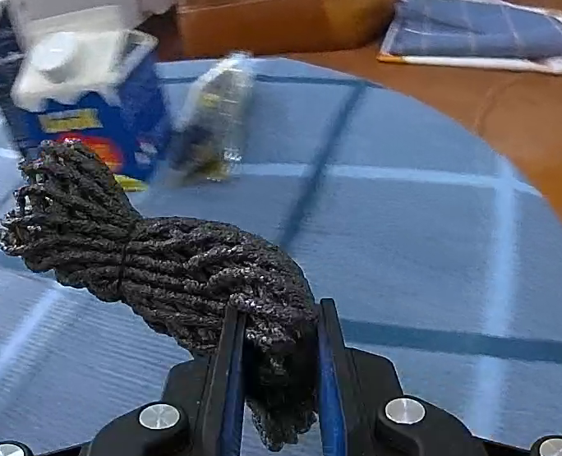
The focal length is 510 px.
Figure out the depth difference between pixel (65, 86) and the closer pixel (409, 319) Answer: 6.8 cm
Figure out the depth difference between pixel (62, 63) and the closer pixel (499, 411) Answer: 9.8 cm
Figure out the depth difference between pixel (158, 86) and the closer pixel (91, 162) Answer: 16.8 cm
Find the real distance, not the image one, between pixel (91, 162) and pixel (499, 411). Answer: 16.5 cm
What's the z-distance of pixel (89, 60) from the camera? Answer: 27.0 cm
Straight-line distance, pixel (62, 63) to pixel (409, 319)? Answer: 22.8 cm
